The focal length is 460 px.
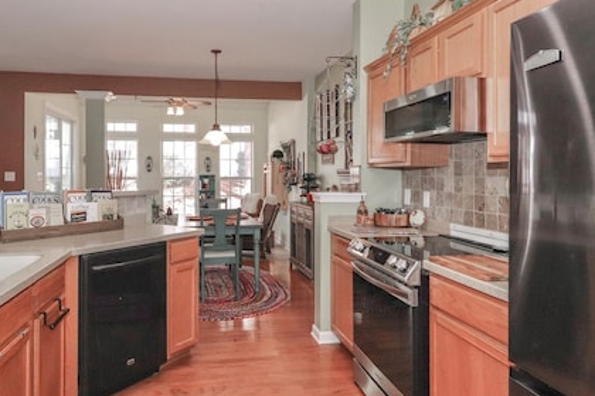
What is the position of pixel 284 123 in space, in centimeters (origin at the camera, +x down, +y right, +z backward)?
(-134, -28, -841)

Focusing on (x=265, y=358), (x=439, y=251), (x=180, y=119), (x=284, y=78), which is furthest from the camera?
(x=180, y=119)

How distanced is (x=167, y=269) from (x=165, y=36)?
2.73 m

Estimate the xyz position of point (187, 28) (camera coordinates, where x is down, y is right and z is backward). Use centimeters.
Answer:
(-159, -104, -429)

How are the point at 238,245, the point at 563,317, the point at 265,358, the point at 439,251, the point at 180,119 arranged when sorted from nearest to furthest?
the point at 563,317 < the point at 439,251 < the point at 265,358 < the point at 238,245 < the point at 180,119

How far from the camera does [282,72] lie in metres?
6.20

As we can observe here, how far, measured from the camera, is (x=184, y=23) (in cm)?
413

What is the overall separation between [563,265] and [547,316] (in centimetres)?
15

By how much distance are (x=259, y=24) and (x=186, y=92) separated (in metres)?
2.46

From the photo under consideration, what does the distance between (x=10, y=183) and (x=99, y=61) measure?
6.91ft

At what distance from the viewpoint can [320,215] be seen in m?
3.48

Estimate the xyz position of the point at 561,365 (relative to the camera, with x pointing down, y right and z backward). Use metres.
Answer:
(0.43, 0.67, -1.24)

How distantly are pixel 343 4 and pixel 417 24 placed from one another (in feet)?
3.66

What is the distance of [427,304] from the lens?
2.01 m

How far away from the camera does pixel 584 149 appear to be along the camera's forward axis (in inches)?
46.0

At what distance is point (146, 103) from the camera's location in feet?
30.4

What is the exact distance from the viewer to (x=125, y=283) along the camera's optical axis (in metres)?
2.40

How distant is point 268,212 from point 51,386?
166 inches

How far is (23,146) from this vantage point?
578 centimetres

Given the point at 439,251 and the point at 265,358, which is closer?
the point at 439,251

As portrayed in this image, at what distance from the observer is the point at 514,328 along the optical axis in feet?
4.61

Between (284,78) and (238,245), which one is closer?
(238,245)

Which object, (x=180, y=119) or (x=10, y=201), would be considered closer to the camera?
(x=10, y=201)
